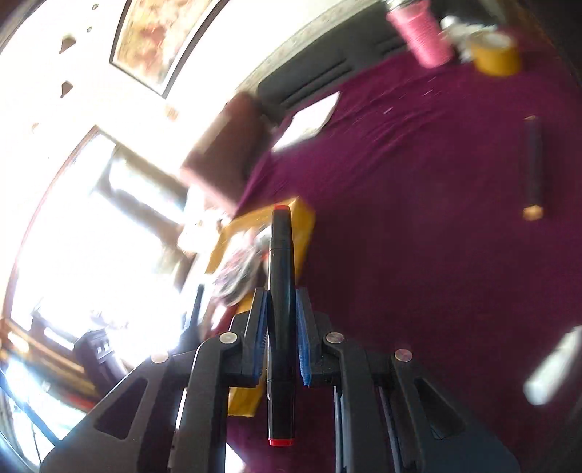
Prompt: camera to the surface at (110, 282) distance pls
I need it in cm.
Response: around 245 centimetres

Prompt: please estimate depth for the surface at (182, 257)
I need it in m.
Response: around 3.04 metres

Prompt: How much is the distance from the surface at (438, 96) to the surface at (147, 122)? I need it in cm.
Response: around 302 centimetres

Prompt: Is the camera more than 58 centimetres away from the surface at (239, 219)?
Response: no

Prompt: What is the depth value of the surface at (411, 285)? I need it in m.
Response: around 0.18 metres

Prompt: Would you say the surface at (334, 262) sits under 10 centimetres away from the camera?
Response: no

